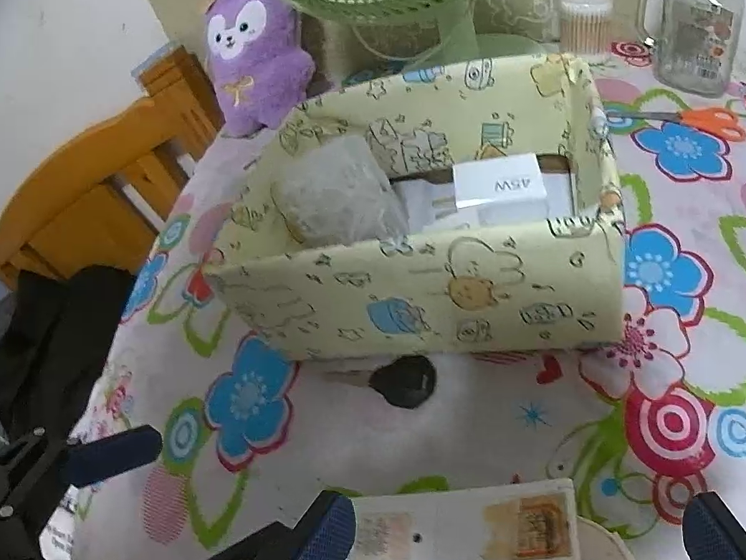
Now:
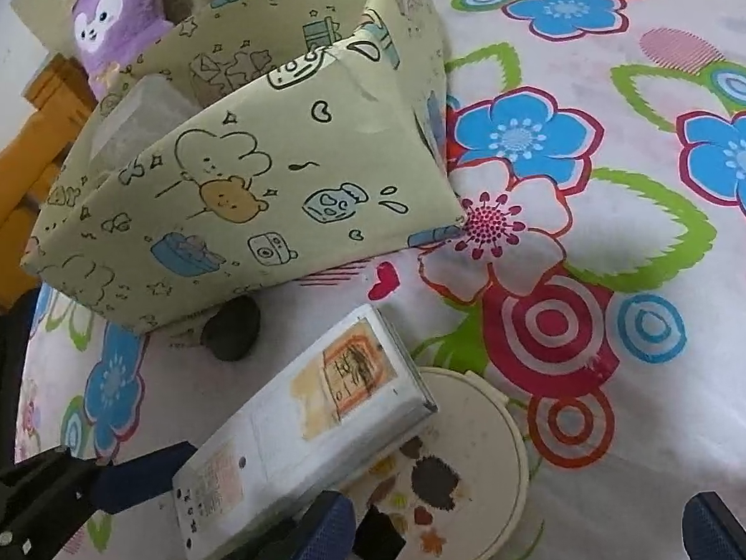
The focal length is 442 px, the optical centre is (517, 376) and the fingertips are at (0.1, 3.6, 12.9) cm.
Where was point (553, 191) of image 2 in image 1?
[677, 322]
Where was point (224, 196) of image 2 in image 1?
[468, 290]
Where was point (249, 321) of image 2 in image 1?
[427, 381]
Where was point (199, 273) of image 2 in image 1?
[396, 332]
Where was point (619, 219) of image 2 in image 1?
[721, 351]
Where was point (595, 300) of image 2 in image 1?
[702, 410]
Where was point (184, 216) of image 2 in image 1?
[422, 292]
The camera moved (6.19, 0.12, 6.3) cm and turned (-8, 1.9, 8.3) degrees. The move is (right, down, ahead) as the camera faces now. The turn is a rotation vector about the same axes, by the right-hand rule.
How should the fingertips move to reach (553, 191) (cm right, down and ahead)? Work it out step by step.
Match in image 1: (677, 322)
Lens distortion: too large to triangulate
Depth ≈ 17.7 cm
Right of the camera ≈ 1.5 cm
Down from the camera ≈ -7.9 cm
Offset = (right, down, depth) − fingertips = (1.5, -7.9, 17.7) − (0.1, 3.6, 12.9) = (1.4, -11.5, 4.8) cm
Is that point where the fingertips would close? no
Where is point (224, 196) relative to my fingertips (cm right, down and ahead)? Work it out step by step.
Match in image 1: (468, 290)
Lens distortion: too large to triangulate
Depth ≈ 11.3 cm
Right of the camera ≈ -9.6 cm
Down from the camera ≈ -5.9 cm
Offset = (right, down, depth) − fingertips = (-9.6, -5.9, 11.3) − (0.1, 3.6, 12.9) = (-9.7, -9.5, -1.6) cm
Is that point where the fingertips would close? no
